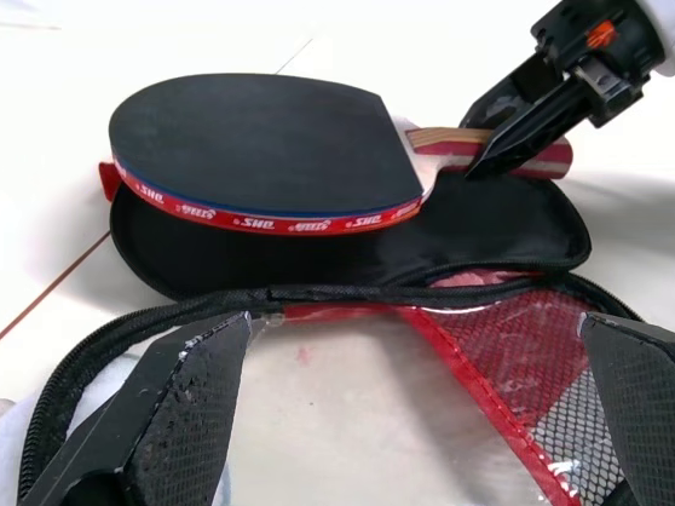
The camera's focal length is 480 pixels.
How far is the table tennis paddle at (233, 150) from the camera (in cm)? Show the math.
Actual span ≈ 14.8 cm
Endpoints: (110, 139), (438, 169)
Apparent span = √((438 - 110)² + (169 - 139)²) = 329 px
Distance from the camera = focal length · actual span / apparent span = 480 · 14.8 / 329 = 21.6 cm
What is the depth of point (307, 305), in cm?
20.8
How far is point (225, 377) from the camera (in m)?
0.086
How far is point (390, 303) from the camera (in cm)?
21.7
